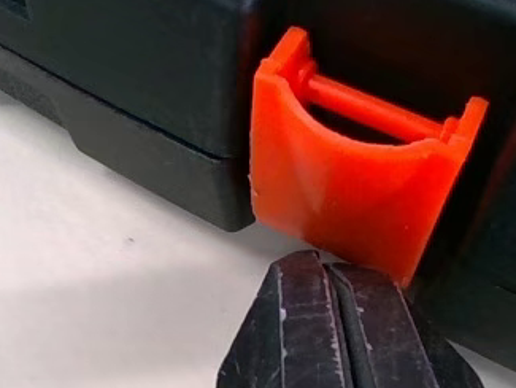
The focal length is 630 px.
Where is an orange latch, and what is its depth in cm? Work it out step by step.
Location: (365, 183)
Opposite edges: (251, 105), (450, 195)
Apparent span = sqrt((450 - 251)**2 + (195 - 105)**2) = 218 px
Actual span ~ 2.6 cm
Depth = focal length * actual span / apparent span = 630 * 2.6 / 218 = 7.5 cm
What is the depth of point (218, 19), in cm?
7.0
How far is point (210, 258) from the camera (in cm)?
11.5
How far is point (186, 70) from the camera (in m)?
0.078
